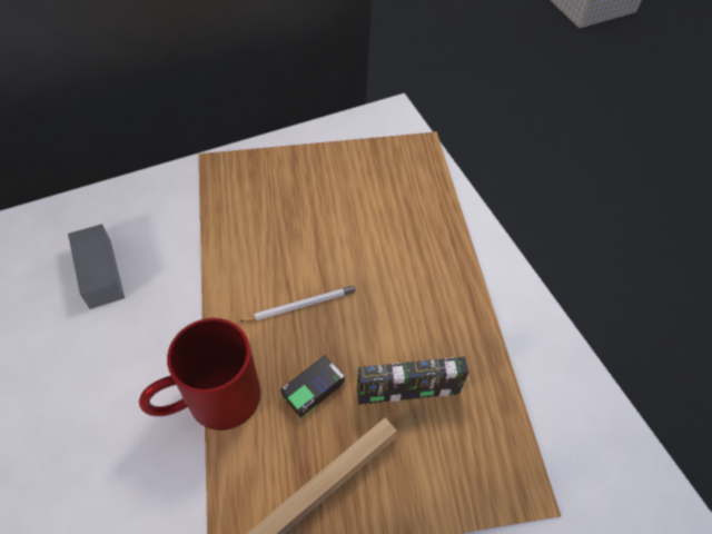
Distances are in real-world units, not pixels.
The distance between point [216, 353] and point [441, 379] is 224 mm.
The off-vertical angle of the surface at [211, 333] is 0°.
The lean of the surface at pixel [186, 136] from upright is 0°.
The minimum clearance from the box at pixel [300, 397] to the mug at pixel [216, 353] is 21 mm.
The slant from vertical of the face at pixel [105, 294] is 0°.
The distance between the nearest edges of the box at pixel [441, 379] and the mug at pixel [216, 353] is 97 mm.
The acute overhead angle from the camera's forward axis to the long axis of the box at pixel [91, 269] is 25°.
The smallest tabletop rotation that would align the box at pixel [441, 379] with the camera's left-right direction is 7°.
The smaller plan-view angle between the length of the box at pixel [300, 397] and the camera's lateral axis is 42°.
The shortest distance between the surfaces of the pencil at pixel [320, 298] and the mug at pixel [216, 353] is 46 mm.
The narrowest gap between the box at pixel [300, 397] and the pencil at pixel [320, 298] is 69 mm.
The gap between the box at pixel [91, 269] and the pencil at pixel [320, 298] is 134 mm.
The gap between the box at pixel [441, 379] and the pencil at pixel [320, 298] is 109 mm.
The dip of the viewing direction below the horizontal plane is 56°.
